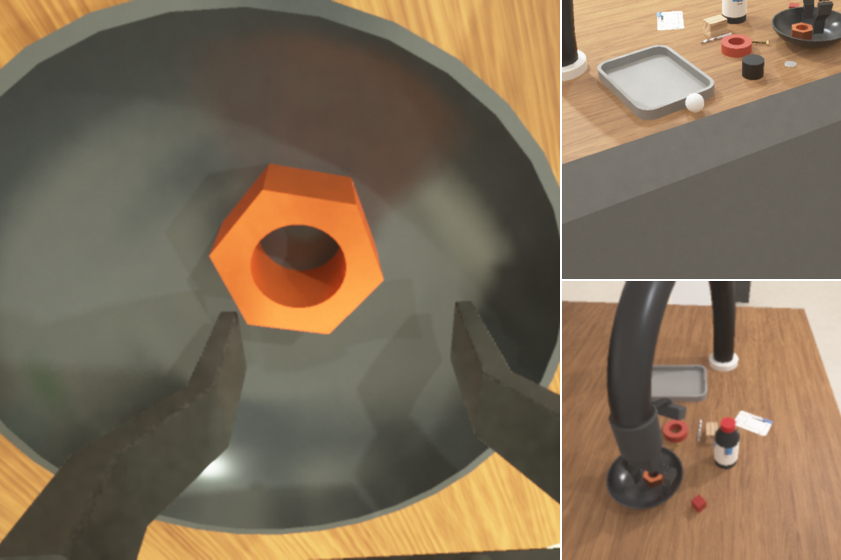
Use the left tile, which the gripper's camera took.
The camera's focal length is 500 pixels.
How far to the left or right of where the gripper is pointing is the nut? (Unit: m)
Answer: left by 0.02 m
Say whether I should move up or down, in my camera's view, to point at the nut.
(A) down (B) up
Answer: (B)
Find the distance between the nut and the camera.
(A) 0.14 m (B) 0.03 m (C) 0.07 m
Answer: (A)
